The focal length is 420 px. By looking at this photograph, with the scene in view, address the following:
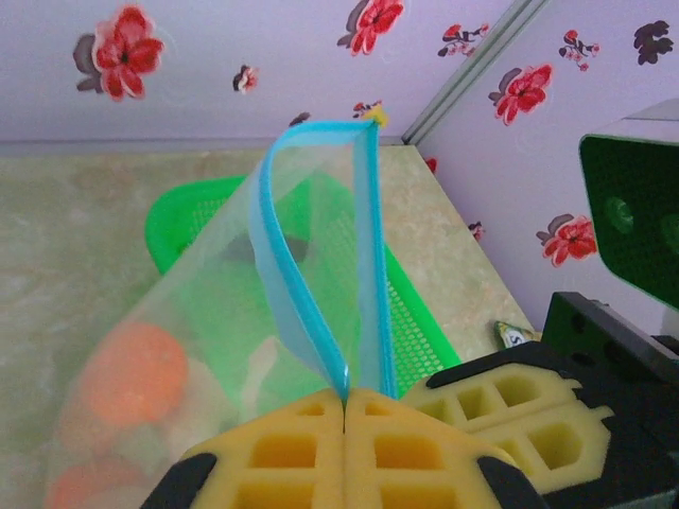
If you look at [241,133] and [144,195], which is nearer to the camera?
[144,195]

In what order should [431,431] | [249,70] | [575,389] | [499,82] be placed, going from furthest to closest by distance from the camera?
[499,82]
[249,70]
[575,389]
[431,431]

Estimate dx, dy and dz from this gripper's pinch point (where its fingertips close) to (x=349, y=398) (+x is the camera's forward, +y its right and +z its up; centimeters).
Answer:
(-1.2, 0.1, 0.1)

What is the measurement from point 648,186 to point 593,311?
0.178ft

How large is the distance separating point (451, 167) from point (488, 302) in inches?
12.05

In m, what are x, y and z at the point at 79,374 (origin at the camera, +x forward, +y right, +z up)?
(0.373, -0.235, -0.109)

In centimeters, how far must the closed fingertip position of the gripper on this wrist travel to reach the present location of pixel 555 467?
5.3

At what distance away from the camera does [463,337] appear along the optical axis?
65.7 centimetres

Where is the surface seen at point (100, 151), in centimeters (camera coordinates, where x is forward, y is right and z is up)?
(51.7, -29.9, 12.9)

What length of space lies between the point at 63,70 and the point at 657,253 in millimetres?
535

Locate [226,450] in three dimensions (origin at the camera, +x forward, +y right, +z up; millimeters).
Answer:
(65, -18, -31)

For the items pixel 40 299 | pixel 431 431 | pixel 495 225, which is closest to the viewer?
pixel 431 431

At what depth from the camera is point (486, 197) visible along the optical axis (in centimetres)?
83.2

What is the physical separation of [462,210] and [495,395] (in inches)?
32.02

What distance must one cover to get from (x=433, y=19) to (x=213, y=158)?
40.0cm

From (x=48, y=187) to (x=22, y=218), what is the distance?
4.8cm

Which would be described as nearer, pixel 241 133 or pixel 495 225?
pixel 241 133

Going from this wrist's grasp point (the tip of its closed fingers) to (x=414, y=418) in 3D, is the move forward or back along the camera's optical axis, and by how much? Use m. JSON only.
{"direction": "back", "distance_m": 0.020}

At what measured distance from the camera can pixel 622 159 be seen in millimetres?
91

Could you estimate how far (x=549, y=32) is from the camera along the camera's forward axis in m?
0.694

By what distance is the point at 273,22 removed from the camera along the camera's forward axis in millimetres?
511

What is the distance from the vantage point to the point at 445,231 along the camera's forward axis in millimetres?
783

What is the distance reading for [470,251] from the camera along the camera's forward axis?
0.790m

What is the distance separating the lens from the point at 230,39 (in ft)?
1.647

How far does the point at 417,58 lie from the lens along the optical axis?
2.325ft

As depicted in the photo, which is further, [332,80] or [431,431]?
[332,80]

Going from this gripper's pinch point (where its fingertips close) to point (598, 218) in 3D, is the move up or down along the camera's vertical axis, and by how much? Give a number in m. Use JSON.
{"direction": "up", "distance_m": 0.039}
